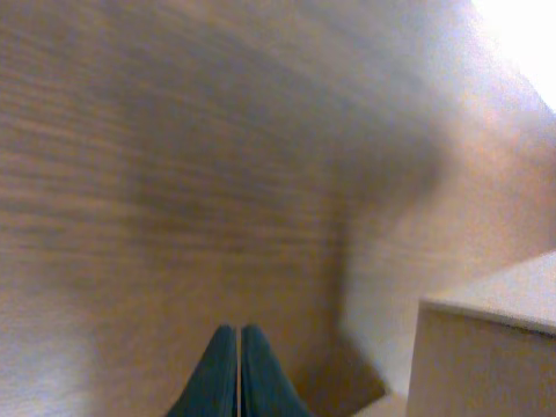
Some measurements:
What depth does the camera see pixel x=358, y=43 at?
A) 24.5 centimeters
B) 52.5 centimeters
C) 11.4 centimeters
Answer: A)
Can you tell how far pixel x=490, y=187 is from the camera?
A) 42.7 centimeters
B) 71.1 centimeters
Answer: A)
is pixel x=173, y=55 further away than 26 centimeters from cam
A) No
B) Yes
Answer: A)
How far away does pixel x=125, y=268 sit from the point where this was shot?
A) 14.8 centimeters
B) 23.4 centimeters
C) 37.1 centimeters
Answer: A)
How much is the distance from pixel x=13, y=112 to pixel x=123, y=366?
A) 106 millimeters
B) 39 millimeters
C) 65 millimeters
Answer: A)
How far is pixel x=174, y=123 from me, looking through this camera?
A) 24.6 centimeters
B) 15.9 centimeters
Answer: B)
